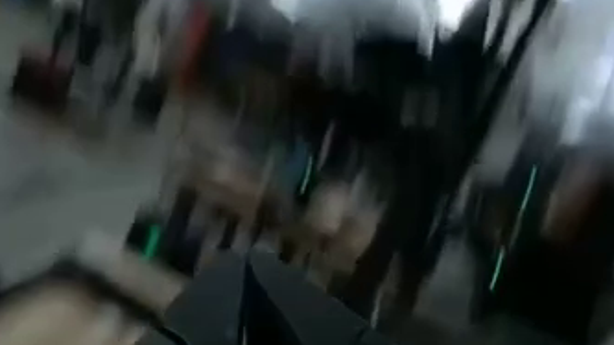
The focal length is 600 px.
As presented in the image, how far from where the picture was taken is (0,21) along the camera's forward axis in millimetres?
4625

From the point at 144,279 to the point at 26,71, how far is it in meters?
4.564

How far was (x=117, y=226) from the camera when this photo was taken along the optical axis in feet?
11.576

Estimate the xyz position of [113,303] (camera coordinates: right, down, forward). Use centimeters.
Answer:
(-27.1, 18.4, 80.2)

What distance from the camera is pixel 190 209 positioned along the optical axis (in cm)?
210.3

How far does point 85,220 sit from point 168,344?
356.8 cm

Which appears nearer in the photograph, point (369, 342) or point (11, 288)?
point (369, 342)

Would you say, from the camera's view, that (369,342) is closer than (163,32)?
Yes

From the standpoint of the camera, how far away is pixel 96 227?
132.30 inches

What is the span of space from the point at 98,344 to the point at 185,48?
4.239 metres

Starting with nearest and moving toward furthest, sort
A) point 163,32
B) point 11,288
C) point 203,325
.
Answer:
point 203,325 → point 11,288 → point 163,32

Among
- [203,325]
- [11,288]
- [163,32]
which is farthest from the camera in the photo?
[163,32]

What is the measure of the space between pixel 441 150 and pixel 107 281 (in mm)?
509

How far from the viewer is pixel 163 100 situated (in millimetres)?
4778

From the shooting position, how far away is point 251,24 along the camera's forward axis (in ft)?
15.209

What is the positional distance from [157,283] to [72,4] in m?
4.379

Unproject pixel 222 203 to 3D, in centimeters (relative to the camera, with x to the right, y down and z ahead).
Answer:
(-27.3, 9.9, 188.3)

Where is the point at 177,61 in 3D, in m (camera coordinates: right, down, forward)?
(-1.041, -0.890, 4.706)

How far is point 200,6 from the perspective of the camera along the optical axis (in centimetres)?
465.1

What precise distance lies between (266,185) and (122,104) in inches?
125.33

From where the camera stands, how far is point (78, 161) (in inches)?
168.38

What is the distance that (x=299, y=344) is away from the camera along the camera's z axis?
0.239ft
